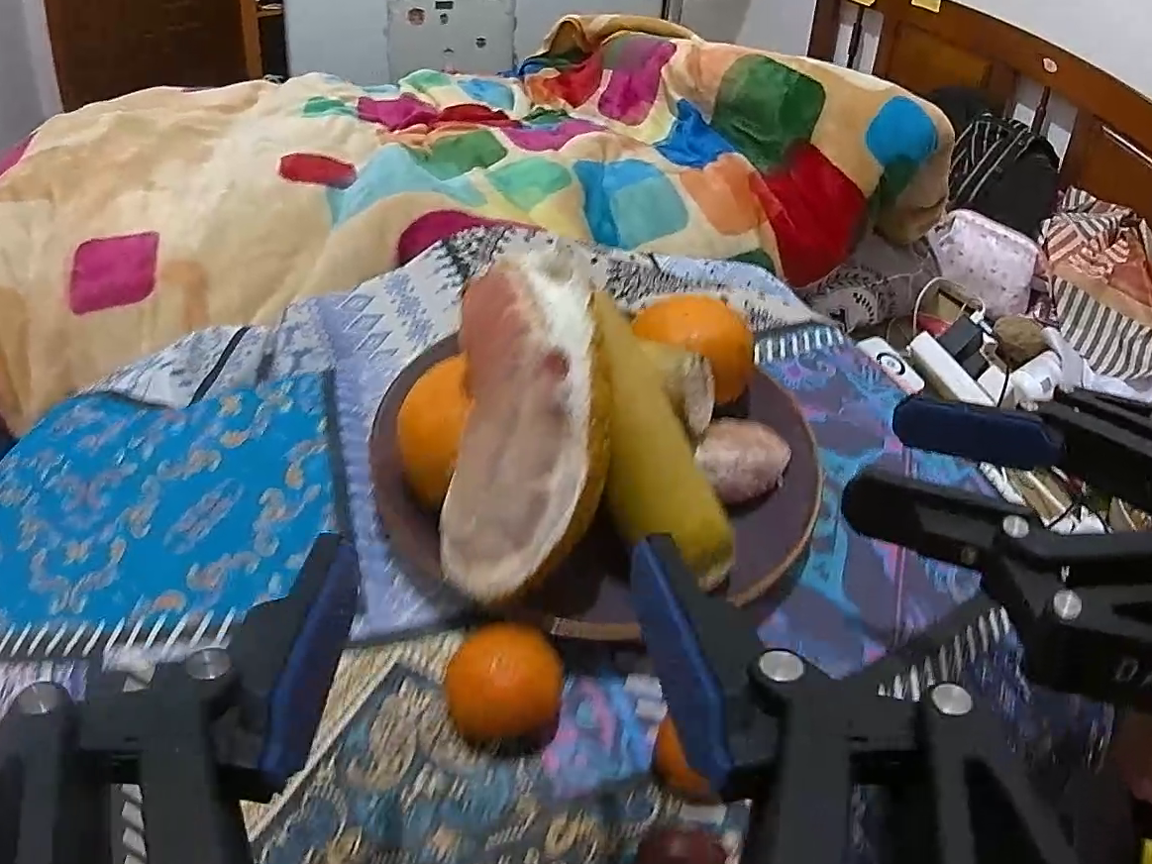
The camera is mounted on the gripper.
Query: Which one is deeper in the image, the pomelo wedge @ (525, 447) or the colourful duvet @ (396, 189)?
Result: The colourful duvet lies farther out.
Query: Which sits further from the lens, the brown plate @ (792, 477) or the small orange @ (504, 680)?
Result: The brown plate, by depth.
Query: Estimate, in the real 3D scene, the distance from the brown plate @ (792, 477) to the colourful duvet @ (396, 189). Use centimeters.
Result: Around 39.3 cm, point to point.
